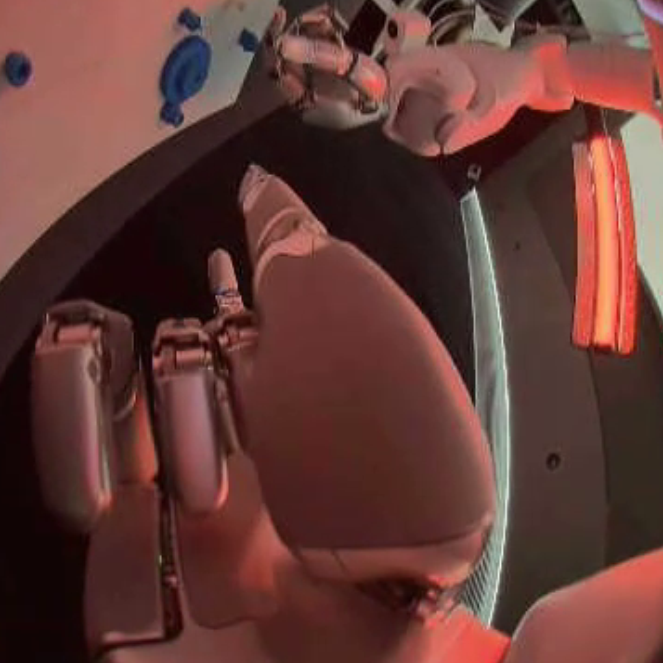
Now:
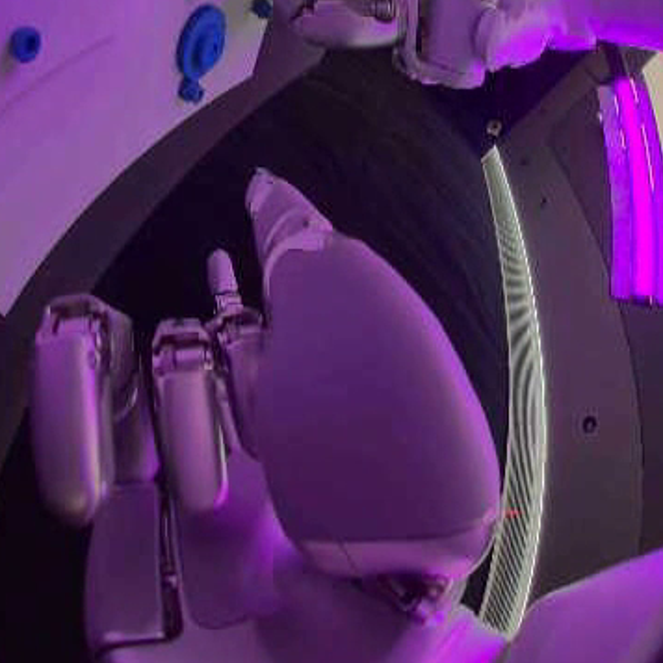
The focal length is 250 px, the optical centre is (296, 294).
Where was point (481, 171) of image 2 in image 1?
[459, 212]
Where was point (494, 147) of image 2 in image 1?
[473, 190]
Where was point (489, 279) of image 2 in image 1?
[460, 317]
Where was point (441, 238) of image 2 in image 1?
[413, 274]
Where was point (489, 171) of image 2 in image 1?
[466, 213]
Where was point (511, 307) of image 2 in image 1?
[480, 346]
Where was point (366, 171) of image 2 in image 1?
[344, 203]
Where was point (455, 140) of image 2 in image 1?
[436, 180]
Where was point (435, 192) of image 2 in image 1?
[411, 229]
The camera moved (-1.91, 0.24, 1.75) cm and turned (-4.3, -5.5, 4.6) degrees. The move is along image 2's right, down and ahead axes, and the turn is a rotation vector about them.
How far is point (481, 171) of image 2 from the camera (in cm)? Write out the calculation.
Same point in image 1: (459, 212)
Lens distortion: too large to triangulate
Depth by eye ≈ 188.4 cm
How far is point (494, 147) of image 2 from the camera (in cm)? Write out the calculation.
Same point in image 1: (473, 190)
Lens distortion: too large to triangulate
Depth by eye ≈ 193.3 cm
